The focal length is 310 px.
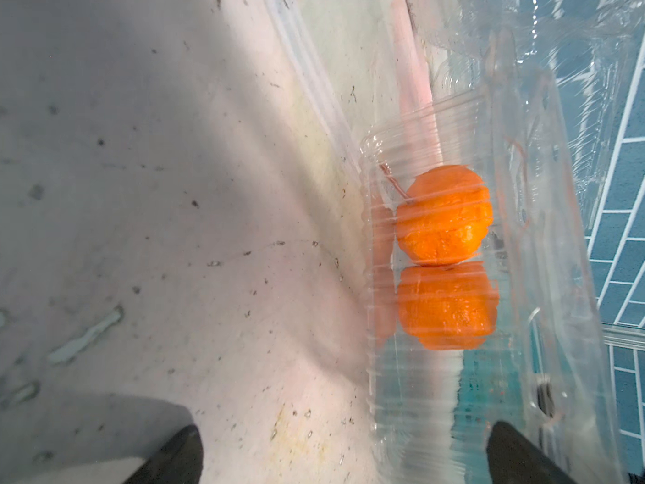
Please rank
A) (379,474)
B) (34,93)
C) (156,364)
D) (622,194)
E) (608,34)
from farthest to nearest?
(622,194)
(608,34)
(379,474)
(156,364)
(34,93)

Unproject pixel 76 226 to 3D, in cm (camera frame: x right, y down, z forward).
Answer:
(-5.4, -0.3, 7.3)

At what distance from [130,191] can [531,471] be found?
0.12 meters

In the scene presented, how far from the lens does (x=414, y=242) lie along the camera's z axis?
6.09 inches

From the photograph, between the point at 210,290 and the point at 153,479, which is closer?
the point at 153,479

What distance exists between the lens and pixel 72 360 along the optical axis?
7.2cm

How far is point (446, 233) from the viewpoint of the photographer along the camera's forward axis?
147 millimetres

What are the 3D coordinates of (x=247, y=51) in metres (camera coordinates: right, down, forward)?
(-0.025, -0.060, 0.107)

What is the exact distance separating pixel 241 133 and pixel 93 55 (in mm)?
41

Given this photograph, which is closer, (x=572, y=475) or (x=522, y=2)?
(x=572, y=475)

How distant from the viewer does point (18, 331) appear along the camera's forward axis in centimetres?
6.6

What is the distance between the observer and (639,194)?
425 mm

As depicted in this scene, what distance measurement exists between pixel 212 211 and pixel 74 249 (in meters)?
0.04

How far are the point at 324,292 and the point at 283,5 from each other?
11.1 centimetres

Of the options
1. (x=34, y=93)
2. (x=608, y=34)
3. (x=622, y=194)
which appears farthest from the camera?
(x=622, y=194)

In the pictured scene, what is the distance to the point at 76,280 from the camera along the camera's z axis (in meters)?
0.07

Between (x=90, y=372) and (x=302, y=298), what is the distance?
0.252 feet

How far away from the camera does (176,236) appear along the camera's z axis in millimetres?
91

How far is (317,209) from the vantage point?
0.467 ft

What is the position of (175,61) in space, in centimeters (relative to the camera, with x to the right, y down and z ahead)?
(-3.9, -4.6, 8.8)

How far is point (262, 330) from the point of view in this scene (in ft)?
0.39

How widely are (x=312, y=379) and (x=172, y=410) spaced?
0.07m

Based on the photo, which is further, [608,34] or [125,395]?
[608,34]
